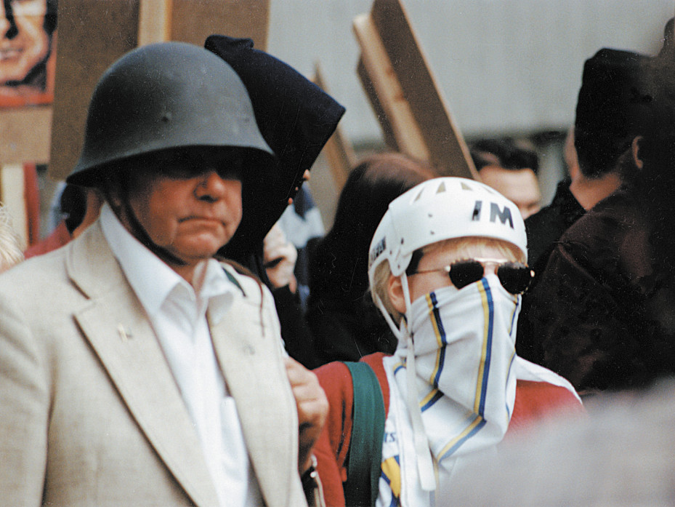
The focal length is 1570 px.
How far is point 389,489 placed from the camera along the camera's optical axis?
178 inches

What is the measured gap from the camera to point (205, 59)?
400cm

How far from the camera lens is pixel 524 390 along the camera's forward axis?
4.96 metres

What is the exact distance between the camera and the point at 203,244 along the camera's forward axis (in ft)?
13.0

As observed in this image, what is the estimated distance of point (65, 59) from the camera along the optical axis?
519cm

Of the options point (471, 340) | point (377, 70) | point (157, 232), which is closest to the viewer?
point (157, 232)

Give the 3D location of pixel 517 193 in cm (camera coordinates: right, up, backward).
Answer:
(70, 23, -605)

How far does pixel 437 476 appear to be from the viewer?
460 cm

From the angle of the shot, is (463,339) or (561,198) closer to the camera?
(463,339)

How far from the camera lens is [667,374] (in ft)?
18.9

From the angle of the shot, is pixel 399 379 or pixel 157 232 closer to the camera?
pixel 157 232

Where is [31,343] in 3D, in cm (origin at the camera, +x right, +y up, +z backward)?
(-65, -19, -332)

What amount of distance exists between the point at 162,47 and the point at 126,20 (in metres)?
1.21

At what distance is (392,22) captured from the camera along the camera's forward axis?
5.80 metres

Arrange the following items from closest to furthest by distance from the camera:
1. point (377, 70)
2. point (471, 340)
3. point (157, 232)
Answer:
point (157, 232) < point (471, 340) < point (377, 70)

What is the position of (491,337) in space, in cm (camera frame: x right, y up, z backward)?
(47, -25, -474)

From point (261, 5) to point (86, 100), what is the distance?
804 millimetres

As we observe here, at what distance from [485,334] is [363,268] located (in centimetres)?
74

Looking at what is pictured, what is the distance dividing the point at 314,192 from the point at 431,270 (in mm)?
1147

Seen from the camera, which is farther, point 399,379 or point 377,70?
point 377,70

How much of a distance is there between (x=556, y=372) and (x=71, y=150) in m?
1.95

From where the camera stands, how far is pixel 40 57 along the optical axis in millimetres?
5312

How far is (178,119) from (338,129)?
6.85ft
